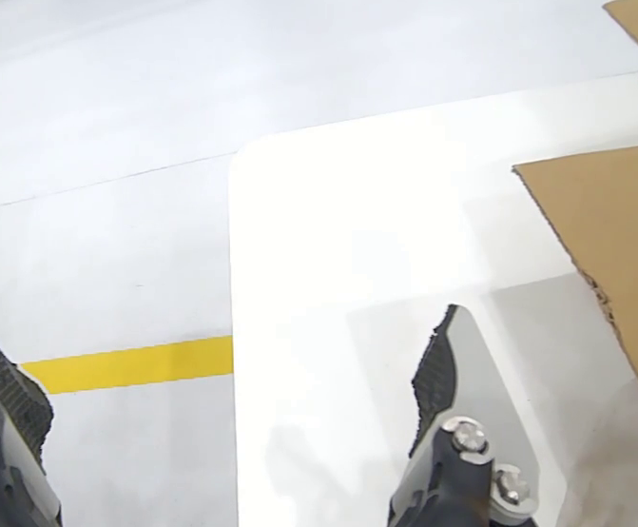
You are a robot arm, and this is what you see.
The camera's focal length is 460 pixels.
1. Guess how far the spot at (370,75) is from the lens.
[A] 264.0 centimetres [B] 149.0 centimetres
[B] 149.0 centimetres
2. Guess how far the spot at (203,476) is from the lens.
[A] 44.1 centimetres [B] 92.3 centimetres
[B] 92.3 centimetres
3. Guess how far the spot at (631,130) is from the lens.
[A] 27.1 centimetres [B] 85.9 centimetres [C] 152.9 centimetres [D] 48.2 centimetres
[D] 48.2 centimetres
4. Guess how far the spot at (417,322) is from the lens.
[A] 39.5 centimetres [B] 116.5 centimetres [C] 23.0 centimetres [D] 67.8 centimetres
[A] 39.5 centimetres
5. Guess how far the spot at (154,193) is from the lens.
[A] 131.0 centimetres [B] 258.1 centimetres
[A] 131.0 centimetres
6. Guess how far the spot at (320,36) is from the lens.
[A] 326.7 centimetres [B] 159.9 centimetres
[B] 159.9 centimetres
